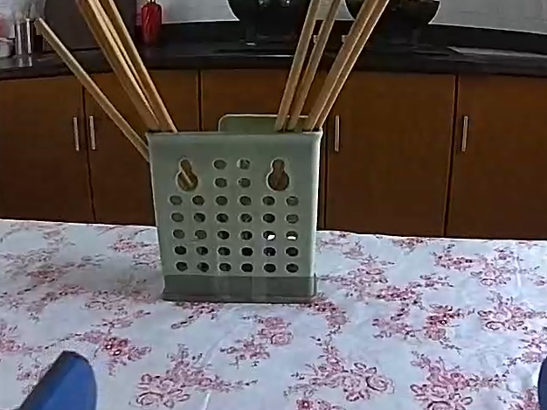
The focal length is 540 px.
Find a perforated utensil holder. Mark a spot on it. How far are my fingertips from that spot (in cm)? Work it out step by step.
Where the fingertips would meet: pixel (322, 357), depth ≈ 12.9 cm
Perforated utensil holder: pixel (235, 192), depth ≈ 39.9 cm
Forward = object depth − fingertip depth = 39.9 − 12.9 = 27.0 cm
Right of the fingertips ≈ -6.3 cm
Down from the fingertips ≈ -4.9 cm
Distance = √(forward² + right² + down²) = √(27.0² + (-6.3)² + (-4.9)²) = 28.2 cm
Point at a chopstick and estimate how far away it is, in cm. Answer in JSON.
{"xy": [308, 26], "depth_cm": 32.8}
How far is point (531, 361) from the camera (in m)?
0.352
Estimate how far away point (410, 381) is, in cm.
33.6
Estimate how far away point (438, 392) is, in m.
0.322
